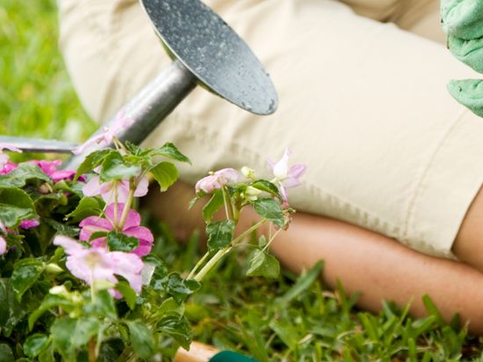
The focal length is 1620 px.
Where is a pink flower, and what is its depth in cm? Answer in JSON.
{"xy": [100, 264], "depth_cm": 90.3}
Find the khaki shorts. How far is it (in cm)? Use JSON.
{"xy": [329, 90], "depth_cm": 126.2}
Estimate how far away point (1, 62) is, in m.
1.700
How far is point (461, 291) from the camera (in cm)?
125.1
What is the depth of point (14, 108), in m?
1.599
